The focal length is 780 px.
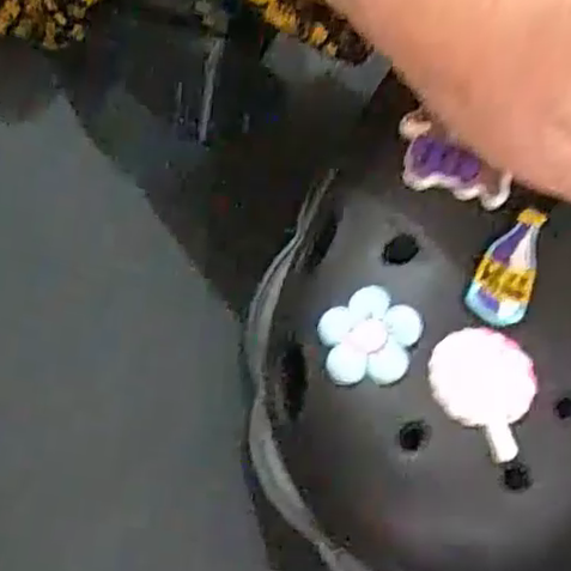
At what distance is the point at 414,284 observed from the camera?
7.71 inches

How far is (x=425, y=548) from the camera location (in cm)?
19.1

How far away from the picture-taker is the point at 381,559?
0.194m

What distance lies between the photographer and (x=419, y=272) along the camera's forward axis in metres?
0.196

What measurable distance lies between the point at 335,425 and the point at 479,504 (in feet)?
0.120

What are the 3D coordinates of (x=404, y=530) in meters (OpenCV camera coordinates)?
(0.028, 0.059, 0.191)

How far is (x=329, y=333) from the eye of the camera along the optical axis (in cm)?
19.3

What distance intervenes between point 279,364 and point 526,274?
2.49 inches

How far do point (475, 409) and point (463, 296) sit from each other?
1.05 inches

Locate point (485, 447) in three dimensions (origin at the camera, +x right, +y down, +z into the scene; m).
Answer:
(0.045, 0.037, 0.183)

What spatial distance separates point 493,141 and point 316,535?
0.343ft

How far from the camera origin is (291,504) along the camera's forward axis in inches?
7.97

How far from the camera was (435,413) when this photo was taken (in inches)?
7.27

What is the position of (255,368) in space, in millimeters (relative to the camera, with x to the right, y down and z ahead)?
(-9, 23, 219)

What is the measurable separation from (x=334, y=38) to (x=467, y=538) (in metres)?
0.133

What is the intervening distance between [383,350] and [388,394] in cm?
1.0

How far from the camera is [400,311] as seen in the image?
190 mm

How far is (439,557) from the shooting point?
191 mm
